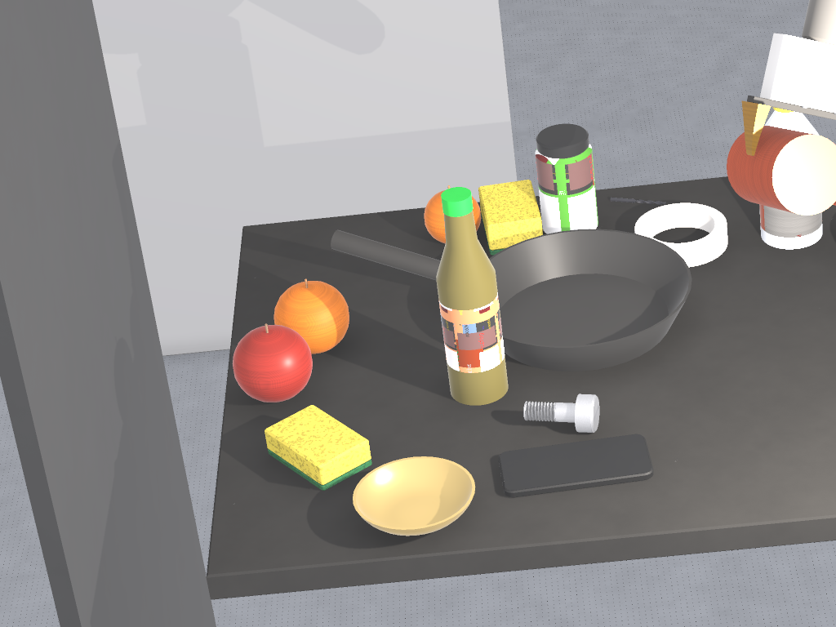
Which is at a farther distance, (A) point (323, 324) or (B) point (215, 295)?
(B) point (215, 295)

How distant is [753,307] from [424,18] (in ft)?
4.987

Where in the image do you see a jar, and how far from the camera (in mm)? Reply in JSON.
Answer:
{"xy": [566, 179], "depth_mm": 2748}

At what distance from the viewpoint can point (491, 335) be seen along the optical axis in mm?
2497

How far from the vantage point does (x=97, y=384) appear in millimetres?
2567

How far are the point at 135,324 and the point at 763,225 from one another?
0.723 metres

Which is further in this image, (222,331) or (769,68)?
(222,331)

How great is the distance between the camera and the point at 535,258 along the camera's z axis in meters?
2.718

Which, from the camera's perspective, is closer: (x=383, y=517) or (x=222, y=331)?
(x=383, y=517)

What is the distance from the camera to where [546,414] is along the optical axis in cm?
246.7

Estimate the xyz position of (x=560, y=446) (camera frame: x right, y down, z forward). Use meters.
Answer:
(0.140, 0.132, 2.440)

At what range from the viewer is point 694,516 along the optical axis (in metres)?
2.333

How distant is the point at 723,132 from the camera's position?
4.850 metres

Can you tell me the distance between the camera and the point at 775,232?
2.721 m

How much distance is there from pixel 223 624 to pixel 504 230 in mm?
1160

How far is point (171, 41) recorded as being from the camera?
4.053 metres

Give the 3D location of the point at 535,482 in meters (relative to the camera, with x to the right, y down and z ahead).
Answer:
(0.113, 0.163, 2.395)

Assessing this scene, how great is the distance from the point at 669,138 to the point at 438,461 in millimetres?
2535

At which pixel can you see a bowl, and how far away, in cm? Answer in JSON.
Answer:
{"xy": [414, 495], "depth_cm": 240.6}
